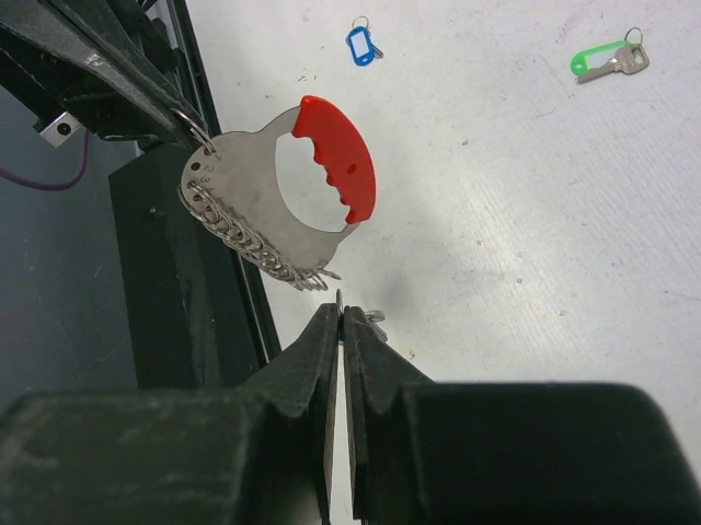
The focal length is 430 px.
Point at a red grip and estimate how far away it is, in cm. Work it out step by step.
Location: (342, 152)
Opposite edges: (323, 165), (363, 141)
Apparent span = √((363 - 323)² + (165 - 141)²) = 47 px
True span ≈ 2.5 cm
Depth = focal length · true span / apparent span = 430 · 2.5 / 47 = 22.9 cm
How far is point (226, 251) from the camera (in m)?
0.434
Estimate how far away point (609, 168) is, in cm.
33.1
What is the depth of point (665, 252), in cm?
30.3
